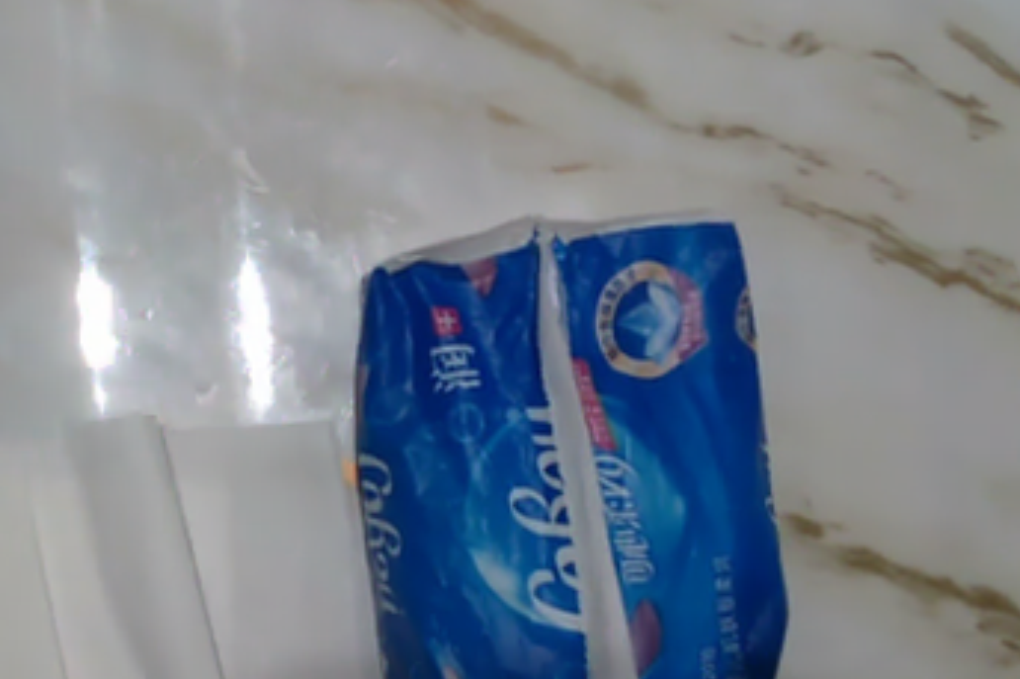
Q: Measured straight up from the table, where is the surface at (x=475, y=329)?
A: around 1.4 inches
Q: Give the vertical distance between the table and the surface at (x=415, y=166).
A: around 0.0 inches
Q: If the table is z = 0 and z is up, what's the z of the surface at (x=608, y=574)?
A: around 1.8 inches
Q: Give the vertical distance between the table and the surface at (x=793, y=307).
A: around 0.0 inches
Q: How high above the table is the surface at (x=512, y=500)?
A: around 1.6 inches
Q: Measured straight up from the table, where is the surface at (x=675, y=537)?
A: around 1.7 inches
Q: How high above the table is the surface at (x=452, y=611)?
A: around 1.5 inches
